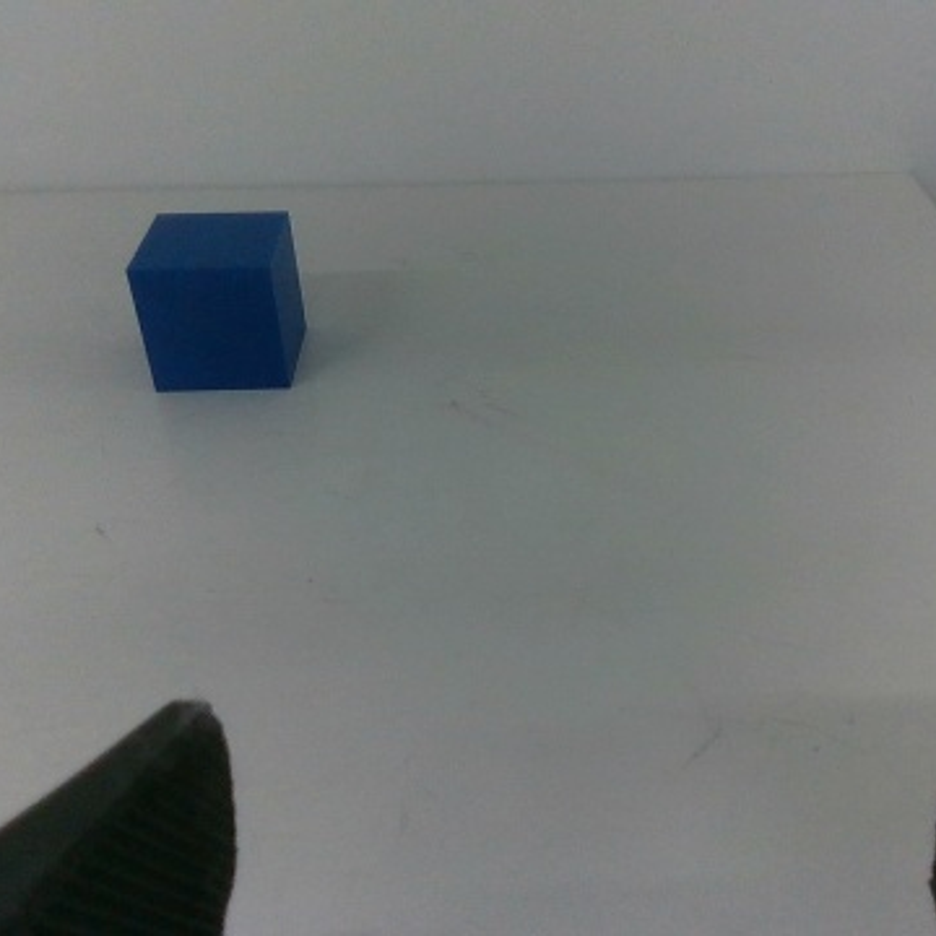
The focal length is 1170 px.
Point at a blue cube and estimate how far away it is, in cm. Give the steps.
Pixel: (219, 302)
Endpoints: (214, 215), (219, 389)
Apparent size = √((219 − 214)² + (389 − 215)²) = 174 px
Real size ≈ 6.7 cm
Depth = focal length × real size ÷ apparent size = 1170 × 6.7 ÷ 174 = 45.1 cm
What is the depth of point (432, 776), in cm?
30.3
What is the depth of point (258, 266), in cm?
42.6
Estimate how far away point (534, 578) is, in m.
0.366
